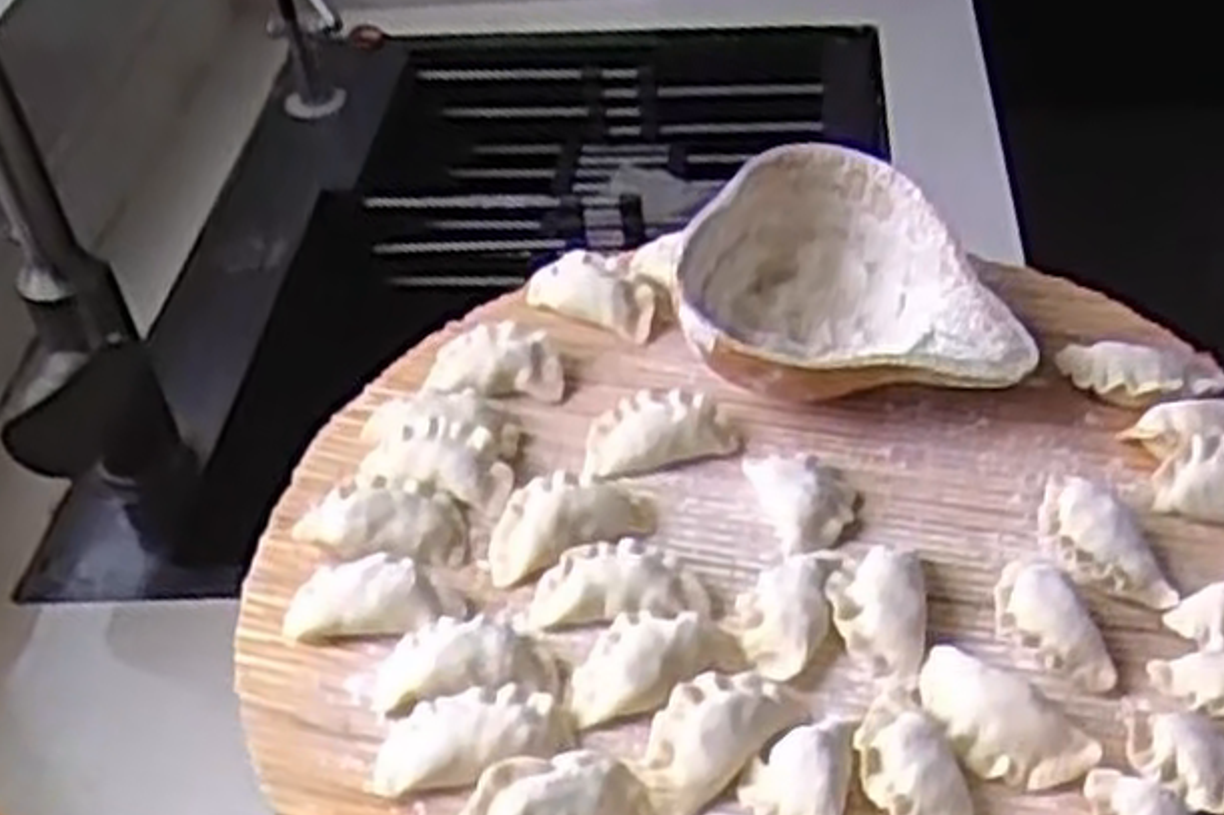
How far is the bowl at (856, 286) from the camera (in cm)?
65.5
